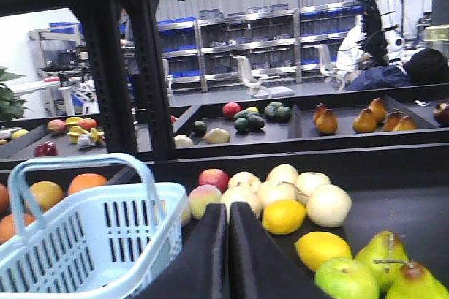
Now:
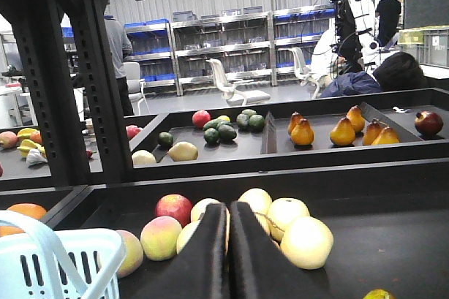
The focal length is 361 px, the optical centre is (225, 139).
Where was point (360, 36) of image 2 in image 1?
[386, 33]
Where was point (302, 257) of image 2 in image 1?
[323, 216]
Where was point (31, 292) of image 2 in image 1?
[110, 232]
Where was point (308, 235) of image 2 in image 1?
[330, 198]
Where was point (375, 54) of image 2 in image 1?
[400, 51]
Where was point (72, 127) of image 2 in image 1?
[126, 112]
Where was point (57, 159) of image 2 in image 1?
[114, 137]
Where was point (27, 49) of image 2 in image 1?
[92, 44]
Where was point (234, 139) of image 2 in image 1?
[262, 128]
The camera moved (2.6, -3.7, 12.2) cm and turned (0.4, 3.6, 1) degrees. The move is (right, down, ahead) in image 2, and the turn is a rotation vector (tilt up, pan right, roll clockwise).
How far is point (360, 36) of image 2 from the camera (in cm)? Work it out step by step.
Same point in image 1: (386, 33)
Lens distortion: small
Corrected for the turn = (386, 33) rotated by (-0.4, -3.6, -1) degrees = (357, 36)
Shift in x = 357 − 360 = -3 px, too small to triangulate
Depth ≈ 222.5 cm
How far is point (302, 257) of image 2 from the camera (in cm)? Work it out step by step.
Same point in image 1: (323, 216)
Lens distortion: small
Corrected for the turn = (323, 216) rotated by (-0.4, -3.6, -1) degrees = (300, 216)
Shift in y = 216 − 257 = -41 px
Pixels from centre = 216 − 139 = 77 px
Depth = (focal length × move down − pixels from centre × move ahead) ÷ shift = (361 × (-3.7) − 77 × 12.2) ÷ (-41) = (-1335.7 − 939.4) ÷ (-41) = -2275.1 ÷ (-41) = 55.5 cm
